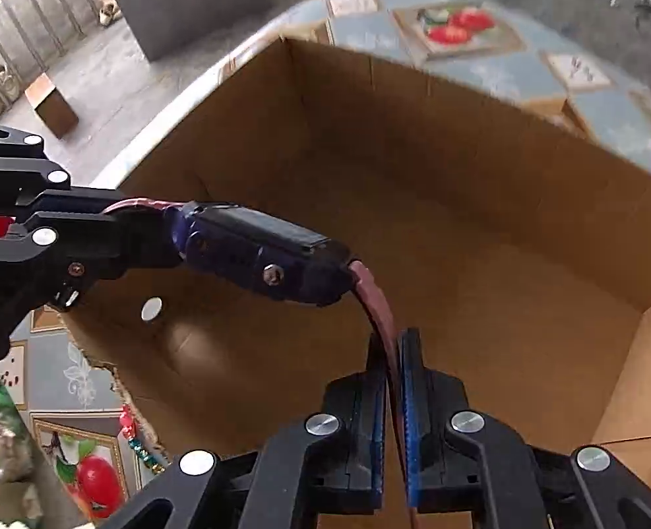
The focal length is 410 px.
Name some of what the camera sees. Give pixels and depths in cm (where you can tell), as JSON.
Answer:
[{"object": "watch", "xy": [263, 253]}, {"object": "box", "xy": [461, 154], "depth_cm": 24.0}]

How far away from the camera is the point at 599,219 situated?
0.202 meters

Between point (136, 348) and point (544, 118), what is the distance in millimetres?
283

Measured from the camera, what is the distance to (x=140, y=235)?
0.114m

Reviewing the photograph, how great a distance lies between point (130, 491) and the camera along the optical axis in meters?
0.254

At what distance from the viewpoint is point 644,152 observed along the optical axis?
28.0cm

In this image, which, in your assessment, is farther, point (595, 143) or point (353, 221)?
point (353, 221)

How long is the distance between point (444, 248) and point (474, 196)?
1.73 inches

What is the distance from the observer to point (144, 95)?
1314 millimetres

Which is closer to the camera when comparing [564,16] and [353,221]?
[353,221]

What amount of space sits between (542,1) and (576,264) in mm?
1552

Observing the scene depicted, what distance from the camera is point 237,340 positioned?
28.7 cm

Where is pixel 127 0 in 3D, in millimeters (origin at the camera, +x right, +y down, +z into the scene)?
(-777, -938, 1136)

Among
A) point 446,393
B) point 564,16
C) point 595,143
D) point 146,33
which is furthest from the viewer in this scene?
point 146,33

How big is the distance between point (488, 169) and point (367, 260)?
107mm

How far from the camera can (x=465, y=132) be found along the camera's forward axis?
223 mm

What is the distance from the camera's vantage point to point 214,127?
0.839 feet

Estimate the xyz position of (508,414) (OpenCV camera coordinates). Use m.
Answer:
(0.112, 0.097, 0.225)
